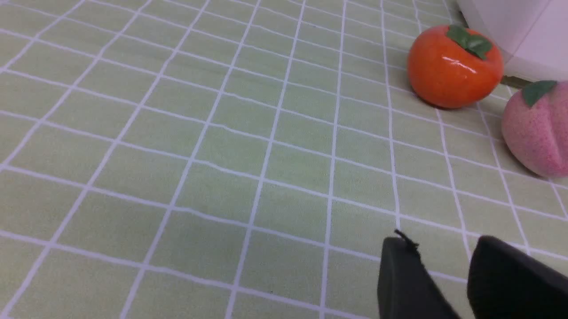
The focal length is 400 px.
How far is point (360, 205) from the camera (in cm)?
26.8
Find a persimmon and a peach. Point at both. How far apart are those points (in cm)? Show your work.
Persimmon: pixel (455, 67), depth ≈ 33.6 cm
Peach: pixel (537, 133), depth ≈ 31.0 cm
Offset in the image plane ≈ 7.8 cm
Depth offset = 33.6 - 31.0 = 2.6 cm
Straight-line distance = sqrt(offset in the image plane^2 + depth offset^2) = sqrt(7.8^2 + 2.6^2) = 8.2 cm
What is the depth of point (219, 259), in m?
0.22
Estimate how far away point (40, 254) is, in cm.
19.6
